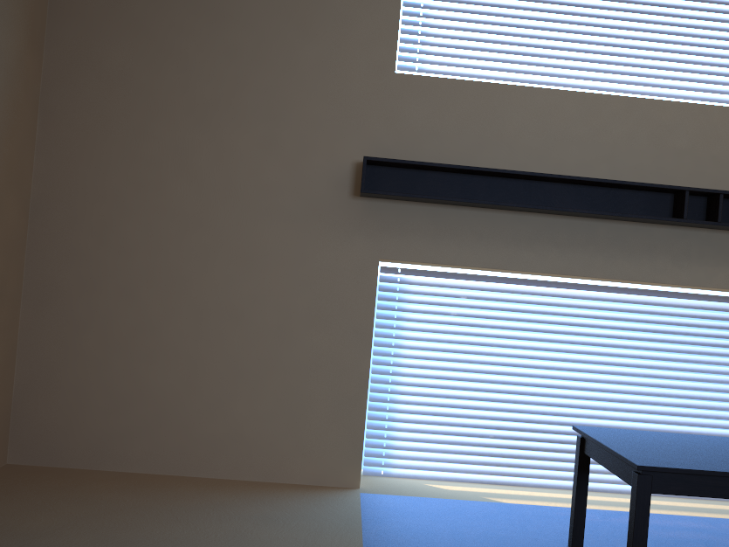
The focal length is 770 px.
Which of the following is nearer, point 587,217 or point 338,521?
point 338,521

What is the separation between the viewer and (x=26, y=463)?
4.65 m

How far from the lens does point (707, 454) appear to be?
3371 mm

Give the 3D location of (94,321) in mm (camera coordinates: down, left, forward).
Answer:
(289, 1603, 4665)

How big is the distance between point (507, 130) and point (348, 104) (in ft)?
3.23

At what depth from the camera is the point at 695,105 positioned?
4.76 meters

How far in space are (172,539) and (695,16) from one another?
4552 millimetres

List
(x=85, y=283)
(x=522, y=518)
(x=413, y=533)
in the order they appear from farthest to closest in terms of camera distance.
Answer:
1. (x=85, y=283)
2. (x=522, y=518)
3. (x=413, y=533)

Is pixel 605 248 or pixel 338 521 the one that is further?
pixel 605 248

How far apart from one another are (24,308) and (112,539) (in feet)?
5.81

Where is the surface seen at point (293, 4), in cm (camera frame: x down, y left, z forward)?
(-162, 43, 473)

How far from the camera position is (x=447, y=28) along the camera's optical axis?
5091 mm

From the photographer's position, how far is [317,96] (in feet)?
15.5

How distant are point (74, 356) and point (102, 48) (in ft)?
6.03

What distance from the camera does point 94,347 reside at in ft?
15.3

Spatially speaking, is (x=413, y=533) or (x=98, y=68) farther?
(x=98, y=68)

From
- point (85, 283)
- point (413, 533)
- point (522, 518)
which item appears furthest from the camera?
point (85, 283)

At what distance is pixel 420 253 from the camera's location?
15.5ft

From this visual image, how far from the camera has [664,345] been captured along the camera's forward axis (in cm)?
511

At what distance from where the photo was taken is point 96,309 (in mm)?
4669

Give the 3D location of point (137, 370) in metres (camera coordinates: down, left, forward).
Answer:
(0.58, 1.35, 4.67)

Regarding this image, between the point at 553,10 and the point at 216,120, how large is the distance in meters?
2.33

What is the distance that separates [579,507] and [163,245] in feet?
9.10
